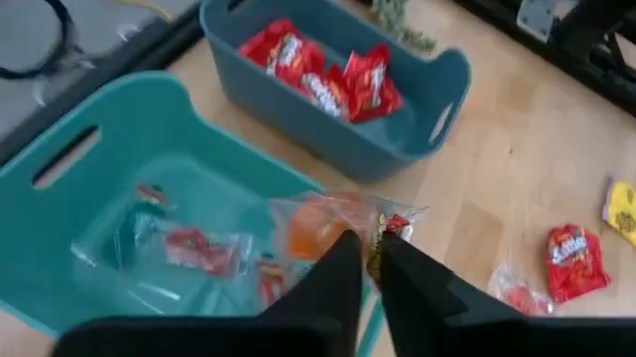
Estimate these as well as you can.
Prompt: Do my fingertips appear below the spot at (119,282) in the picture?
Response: no

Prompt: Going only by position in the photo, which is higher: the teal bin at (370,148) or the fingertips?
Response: the teal bin at (370,148)

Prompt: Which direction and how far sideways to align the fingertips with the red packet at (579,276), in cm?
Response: 22cm right

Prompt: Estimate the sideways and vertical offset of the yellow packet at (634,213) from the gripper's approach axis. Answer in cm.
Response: 32cm right, 11cm down

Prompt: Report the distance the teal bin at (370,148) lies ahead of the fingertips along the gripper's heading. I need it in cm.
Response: 14cm

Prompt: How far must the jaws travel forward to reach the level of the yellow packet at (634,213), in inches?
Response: 10in

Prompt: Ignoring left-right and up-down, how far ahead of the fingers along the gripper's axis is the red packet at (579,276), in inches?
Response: 7in

